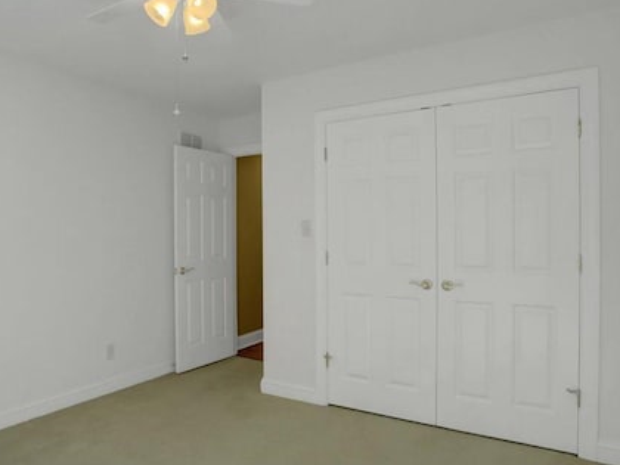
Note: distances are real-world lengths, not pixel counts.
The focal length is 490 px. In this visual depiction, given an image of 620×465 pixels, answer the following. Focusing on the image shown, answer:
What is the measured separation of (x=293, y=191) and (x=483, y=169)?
137 centimetres

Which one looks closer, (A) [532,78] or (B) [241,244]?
(A) [532,78]

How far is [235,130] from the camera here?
198 inches

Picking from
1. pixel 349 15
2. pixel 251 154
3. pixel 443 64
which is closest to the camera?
pixel 349 15

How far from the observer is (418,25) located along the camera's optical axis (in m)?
2.98

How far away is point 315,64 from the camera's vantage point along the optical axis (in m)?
3.56

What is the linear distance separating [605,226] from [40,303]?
3638 mm

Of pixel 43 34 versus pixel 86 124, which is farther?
pixel 86 124

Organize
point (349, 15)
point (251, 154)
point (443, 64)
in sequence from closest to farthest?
point (349, 15)
point (443, 64)
point (251, 154)

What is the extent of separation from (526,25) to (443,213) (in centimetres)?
119

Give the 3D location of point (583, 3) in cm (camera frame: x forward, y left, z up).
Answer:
(280, -145, 123)

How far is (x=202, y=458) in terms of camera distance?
273 cm

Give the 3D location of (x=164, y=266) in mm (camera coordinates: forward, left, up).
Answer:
(4371, 1352, -314)

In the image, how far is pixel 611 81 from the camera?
288 centimetres

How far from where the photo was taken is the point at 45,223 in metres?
3.35

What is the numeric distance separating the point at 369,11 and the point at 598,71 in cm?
131

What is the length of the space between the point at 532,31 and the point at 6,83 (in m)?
3.35

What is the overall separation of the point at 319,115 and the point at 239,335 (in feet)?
9.22

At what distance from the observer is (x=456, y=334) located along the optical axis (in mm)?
3264

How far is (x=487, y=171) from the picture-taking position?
3.17m

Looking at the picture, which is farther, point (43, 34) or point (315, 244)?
point (315, 244)

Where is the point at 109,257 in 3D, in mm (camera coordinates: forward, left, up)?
(3853, 1657, -207)

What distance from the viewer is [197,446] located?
9.45 ft
